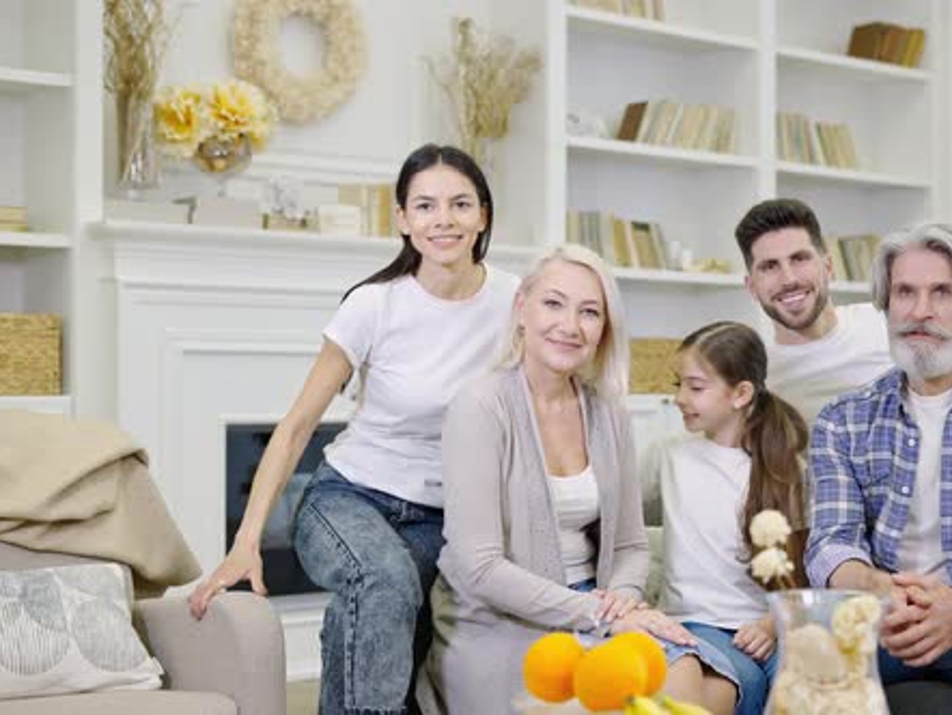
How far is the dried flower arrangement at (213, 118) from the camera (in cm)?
476.6
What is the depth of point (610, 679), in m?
1.773
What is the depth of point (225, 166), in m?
4.797
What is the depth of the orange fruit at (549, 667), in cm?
183.1
